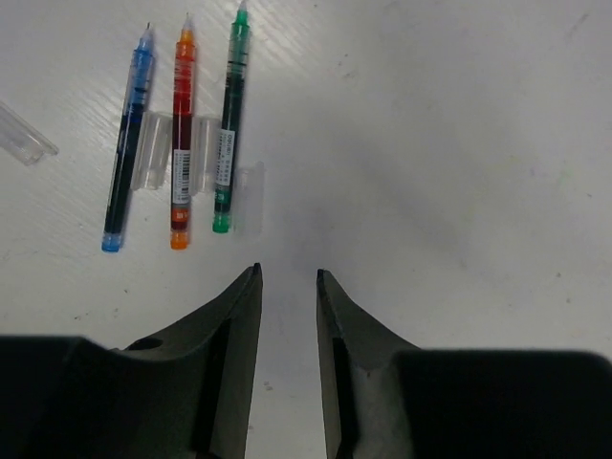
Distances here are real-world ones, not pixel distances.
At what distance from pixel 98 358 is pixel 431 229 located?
0.229m

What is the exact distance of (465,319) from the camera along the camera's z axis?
27.0 centimetres

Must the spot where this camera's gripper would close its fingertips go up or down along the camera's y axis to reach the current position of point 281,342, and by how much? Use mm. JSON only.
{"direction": "down", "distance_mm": 59}

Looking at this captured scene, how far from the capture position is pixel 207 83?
19.6 centimetres

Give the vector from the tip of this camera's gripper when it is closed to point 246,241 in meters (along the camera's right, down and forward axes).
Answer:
(-0.030, -0.012, 0.080)

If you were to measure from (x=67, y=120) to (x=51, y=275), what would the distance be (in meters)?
0.093

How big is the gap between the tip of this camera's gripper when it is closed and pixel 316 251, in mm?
89

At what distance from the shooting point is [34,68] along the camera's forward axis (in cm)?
18.4

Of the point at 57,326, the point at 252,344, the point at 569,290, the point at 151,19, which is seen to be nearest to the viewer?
the point at 252,344

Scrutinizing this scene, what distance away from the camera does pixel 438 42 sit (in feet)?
0.666

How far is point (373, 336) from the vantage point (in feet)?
0.272

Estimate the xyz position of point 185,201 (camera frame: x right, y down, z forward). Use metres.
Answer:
(-0.067, -0.017, 0.210)

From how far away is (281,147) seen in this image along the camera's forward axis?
212mm

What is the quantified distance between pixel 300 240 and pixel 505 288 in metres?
0.153

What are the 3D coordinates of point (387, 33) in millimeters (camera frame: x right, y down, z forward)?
(44, -106, 199)

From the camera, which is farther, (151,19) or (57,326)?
(57,326)

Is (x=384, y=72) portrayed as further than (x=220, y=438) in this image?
Yes

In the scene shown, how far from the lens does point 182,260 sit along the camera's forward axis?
8.98 inches

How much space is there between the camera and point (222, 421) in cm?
7.9

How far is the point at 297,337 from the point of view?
258 millimetres

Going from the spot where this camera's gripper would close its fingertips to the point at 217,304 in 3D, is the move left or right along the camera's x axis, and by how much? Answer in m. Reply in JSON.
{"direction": "left", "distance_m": 0.018}

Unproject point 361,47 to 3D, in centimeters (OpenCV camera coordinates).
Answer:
(3.1, -9.9, 19.9)

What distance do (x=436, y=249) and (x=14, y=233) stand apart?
255 mm

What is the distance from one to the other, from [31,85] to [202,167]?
0.301 ft

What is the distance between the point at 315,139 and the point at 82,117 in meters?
0.124

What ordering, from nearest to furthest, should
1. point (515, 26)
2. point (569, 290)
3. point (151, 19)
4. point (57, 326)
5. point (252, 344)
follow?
point (252, 344), point (151, 19), point (515, 26), point (57, 326), point (569, 290)

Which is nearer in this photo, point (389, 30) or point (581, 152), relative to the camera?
point (389, 30)
